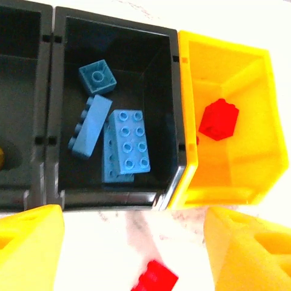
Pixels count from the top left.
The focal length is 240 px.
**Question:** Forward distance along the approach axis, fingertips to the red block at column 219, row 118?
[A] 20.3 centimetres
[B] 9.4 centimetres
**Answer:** A

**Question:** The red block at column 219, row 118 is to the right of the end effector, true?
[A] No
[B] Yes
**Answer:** B

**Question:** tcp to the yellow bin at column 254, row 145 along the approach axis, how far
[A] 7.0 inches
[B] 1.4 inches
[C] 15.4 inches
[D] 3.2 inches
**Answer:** A

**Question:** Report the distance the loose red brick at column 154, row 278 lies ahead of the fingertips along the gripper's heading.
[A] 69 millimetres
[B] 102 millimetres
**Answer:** A

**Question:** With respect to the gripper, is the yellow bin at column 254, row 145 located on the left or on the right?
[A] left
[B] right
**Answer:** B

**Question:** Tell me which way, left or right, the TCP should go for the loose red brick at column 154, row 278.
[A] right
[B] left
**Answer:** A

